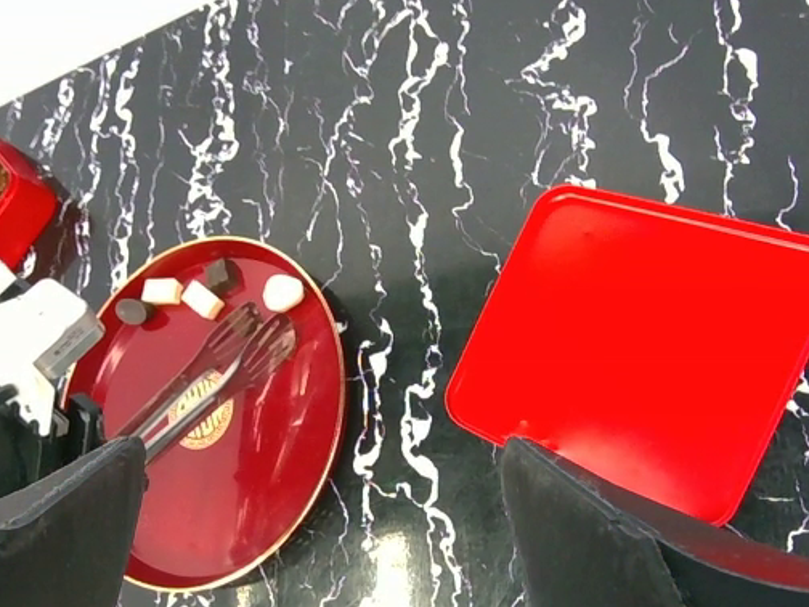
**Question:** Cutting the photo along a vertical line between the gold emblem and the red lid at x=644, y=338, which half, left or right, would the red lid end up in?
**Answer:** right

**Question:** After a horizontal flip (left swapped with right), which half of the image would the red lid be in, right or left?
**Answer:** left

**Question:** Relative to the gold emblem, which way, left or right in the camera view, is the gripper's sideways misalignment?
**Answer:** right

